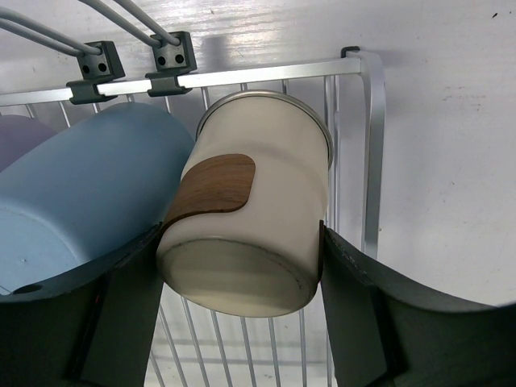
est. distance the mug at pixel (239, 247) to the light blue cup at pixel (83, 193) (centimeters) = 6.4
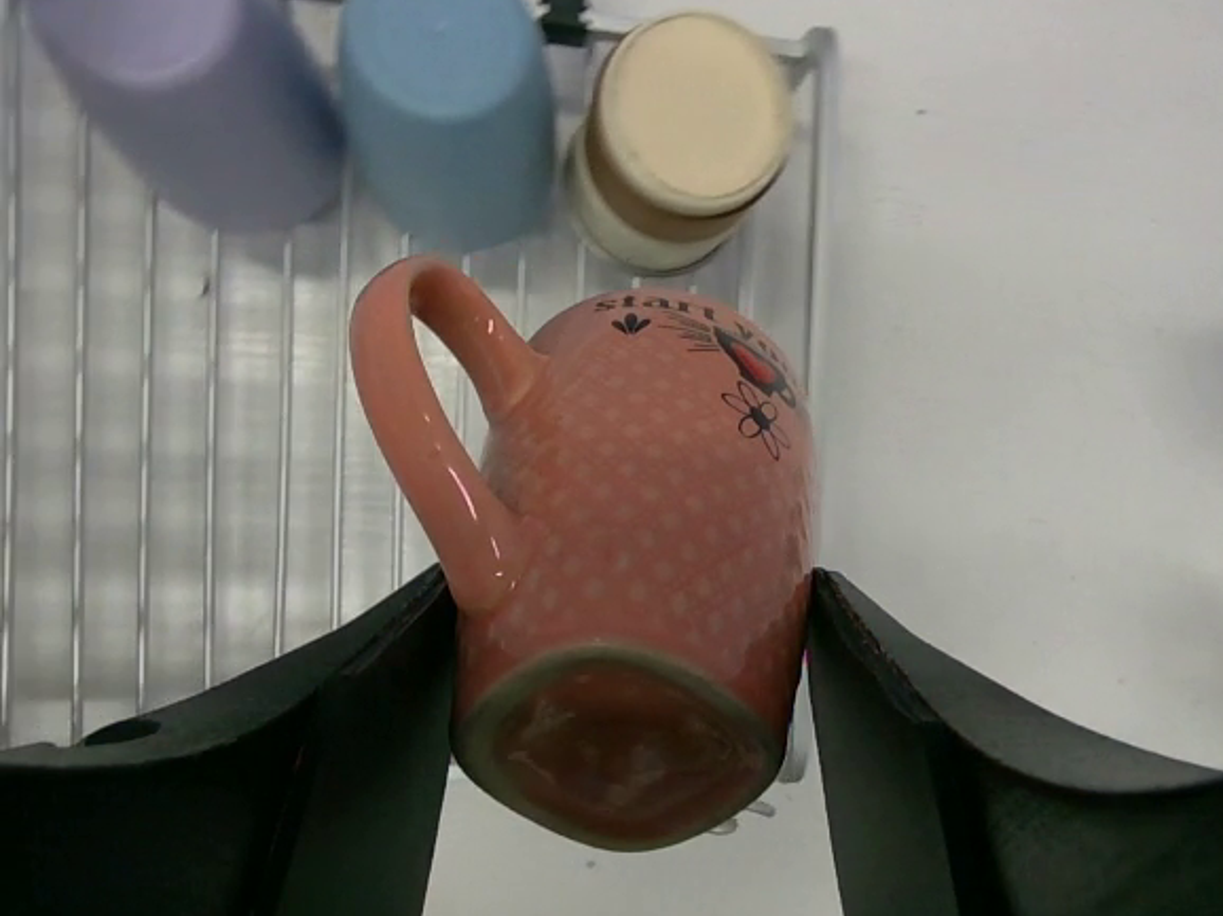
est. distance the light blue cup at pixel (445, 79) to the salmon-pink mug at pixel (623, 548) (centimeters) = 17.9
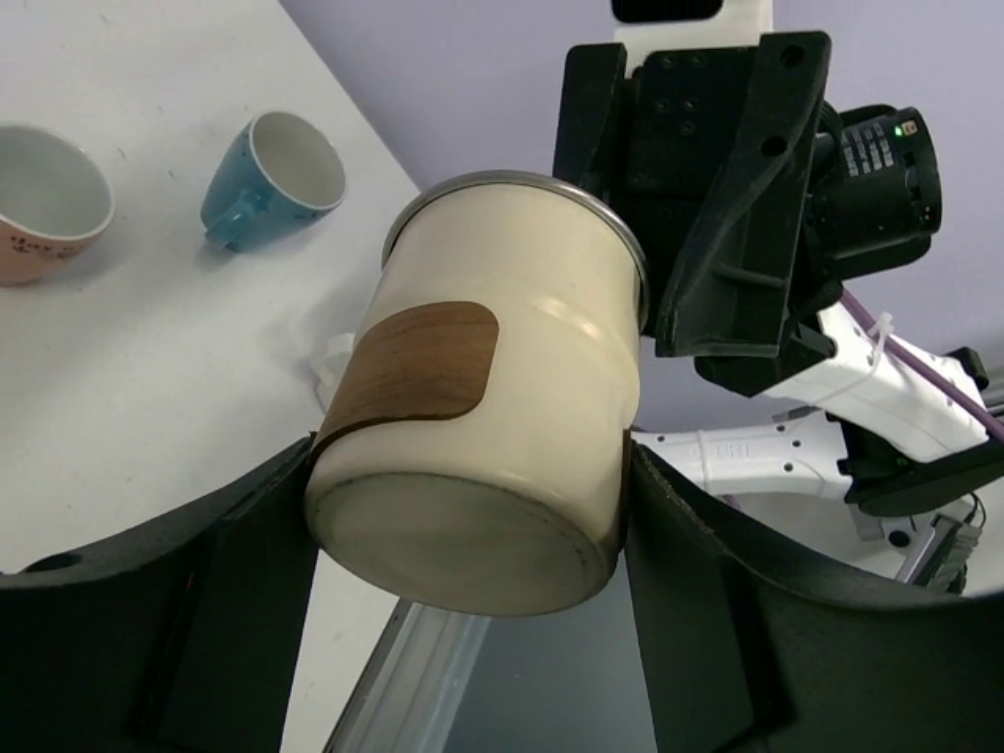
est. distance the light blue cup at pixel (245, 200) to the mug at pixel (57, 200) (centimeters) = 11.2
